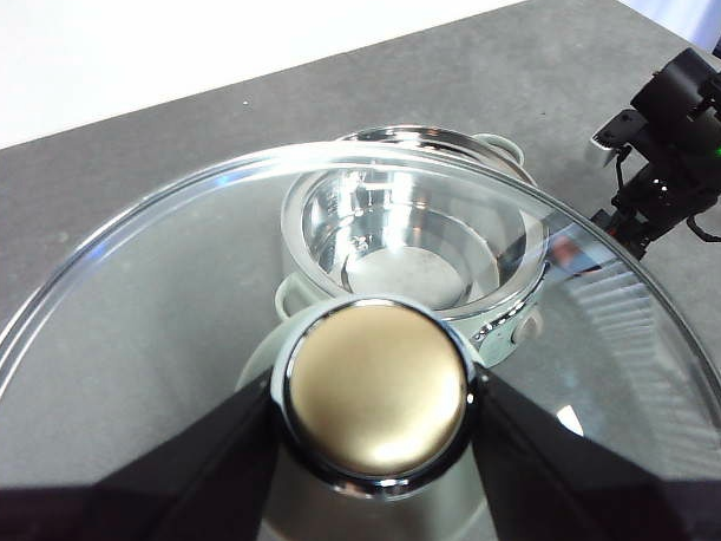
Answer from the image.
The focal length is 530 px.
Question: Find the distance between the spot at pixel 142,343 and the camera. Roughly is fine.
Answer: ~536 mm.

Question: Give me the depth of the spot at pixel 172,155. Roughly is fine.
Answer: ~722 mm.

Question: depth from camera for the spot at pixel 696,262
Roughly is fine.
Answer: ~613 mm.

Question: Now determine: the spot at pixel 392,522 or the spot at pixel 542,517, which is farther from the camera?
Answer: The spot at pixel 392,522.

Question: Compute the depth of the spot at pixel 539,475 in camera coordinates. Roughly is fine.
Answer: ~85 mm.

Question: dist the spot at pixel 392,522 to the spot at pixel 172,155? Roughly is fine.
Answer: ~693 mm.

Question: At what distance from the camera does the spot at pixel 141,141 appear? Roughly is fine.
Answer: ~740 mm.

